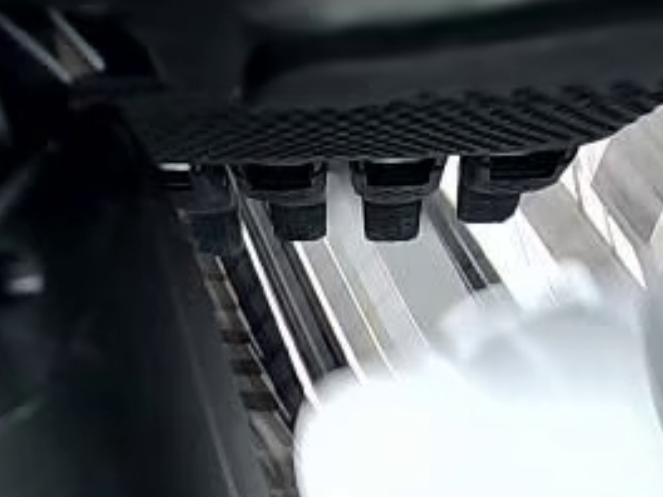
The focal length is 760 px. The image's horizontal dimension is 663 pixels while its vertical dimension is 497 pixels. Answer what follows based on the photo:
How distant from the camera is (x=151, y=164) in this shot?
65 millimetres

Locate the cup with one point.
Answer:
[511, 455]

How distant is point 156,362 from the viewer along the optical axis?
0.190ft

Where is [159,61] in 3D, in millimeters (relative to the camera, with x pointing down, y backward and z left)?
(-13, -56, 12)

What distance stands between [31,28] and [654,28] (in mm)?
43

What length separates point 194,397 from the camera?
0.06 m

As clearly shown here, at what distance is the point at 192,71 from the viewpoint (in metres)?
0.06

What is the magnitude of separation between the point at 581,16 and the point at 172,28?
0.03m

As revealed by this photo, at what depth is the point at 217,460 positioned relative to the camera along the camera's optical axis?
0.208ft

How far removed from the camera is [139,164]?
0.06m

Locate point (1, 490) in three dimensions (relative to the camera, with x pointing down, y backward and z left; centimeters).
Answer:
(1.6, -4.8, 2.2)

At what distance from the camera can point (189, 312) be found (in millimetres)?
64

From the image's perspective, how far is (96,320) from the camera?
53 millimetres
